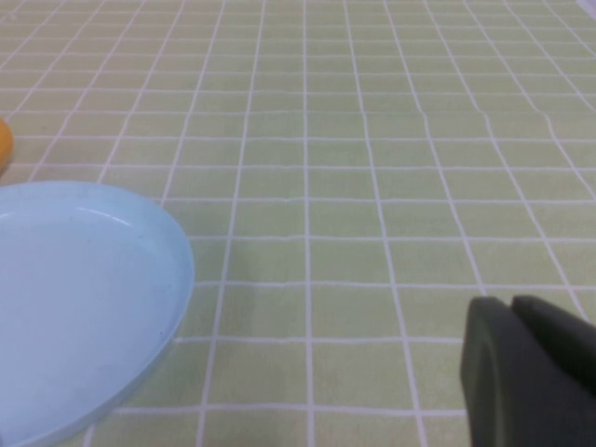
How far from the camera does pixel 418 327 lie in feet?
0.940

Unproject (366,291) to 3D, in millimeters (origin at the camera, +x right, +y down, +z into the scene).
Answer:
(41, 34, 304)

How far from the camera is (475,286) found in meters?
0.310

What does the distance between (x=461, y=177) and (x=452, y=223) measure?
0.054m

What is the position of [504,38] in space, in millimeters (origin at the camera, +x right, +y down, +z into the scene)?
(220, -196, 580)

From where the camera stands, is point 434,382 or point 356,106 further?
point 356,106

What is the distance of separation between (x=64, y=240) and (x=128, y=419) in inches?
4.96

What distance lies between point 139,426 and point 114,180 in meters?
0.185

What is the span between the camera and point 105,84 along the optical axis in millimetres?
477

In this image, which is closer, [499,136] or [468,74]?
[499,136]

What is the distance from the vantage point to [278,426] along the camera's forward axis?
0.796 feet

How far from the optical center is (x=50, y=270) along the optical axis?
306 mm

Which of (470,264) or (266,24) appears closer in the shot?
(470,264)

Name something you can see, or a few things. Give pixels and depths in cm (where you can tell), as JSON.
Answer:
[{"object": "mango", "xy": [3, 143]}, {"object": "blue plate", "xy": [75, 299], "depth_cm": 29.2}]

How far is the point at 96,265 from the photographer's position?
30.9 centimetres

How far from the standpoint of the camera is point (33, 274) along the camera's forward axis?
0.997 ft

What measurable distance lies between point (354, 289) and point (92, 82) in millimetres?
311

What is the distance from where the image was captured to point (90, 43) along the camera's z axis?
54.1 centimetres
